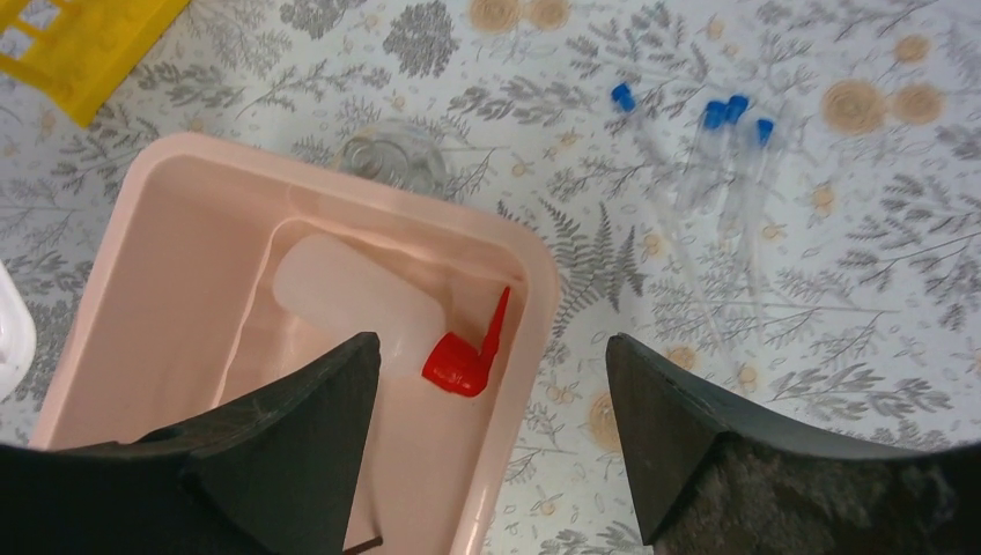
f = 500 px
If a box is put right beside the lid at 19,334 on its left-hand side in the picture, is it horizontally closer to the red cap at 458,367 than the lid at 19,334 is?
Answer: no
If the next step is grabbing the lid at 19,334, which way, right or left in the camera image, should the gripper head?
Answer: left
